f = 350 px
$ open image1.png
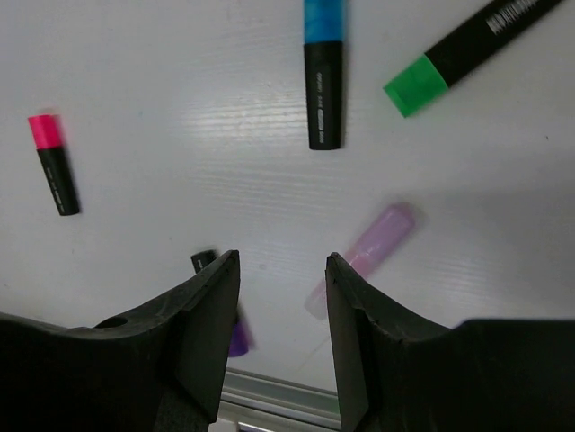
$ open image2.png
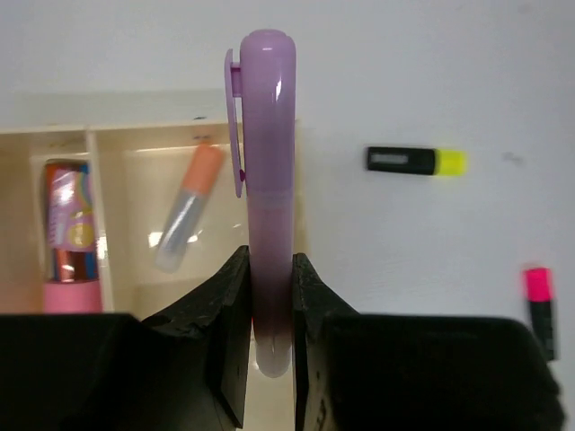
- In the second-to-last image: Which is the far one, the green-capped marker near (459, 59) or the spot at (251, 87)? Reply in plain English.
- Comparing how far the green-capped marker near (459, 59) and the spot at (251, 87) are from the camera, the farther is the spot at (251, 87).
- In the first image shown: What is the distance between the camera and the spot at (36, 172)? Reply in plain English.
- From the look of it, the spot at (36, 172) is 390 millimetres from the camera.
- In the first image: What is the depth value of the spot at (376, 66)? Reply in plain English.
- The distance between the lens and the spot at (376, 66) is 241 millimetres.
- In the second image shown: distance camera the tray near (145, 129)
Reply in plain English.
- The tray near (145, 129) lies at roughly 250 millimetres from the camera.
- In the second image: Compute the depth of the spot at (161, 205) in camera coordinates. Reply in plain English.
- The distance between the lens and the spot at (161, 205) is 317 millimetres.
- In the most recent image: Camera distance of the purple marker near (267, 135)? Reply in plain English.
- From the lens, the purple marker near (267, 135) is about 98 millimetres away.
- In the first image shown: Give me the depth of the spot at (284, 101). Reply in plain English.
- The camera sees the spot at (284, 101) at a depth of 270 millimetres.
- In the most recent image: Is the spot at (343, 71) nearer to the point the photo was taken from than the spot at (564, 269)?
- Yes
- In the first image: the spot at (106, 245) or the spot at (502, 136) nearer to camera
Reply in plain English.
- The nearer to the camera, of the spot at (106, 245) and the spot at (502, 136), is the spot at (502, 136).
